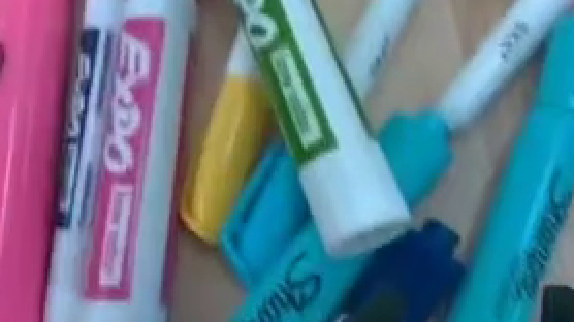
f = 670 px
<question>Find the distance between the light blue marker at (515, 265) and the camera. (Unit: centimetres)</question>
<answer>13.8 cm</answer>
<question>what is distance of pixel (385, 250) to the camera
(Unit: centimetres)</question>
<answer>14.7 cm</answer>
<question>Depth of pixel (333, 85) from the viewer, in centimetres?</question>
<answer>13.8 cm</answer>
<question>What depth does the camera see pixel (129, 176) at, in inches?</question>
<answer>6.1 in</answer>
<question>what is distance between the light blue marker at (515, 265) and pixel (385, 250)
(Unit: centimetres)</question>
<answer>2.9 cm</answer>
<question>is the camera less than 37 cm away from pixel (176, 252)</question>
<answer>Yes</answer>
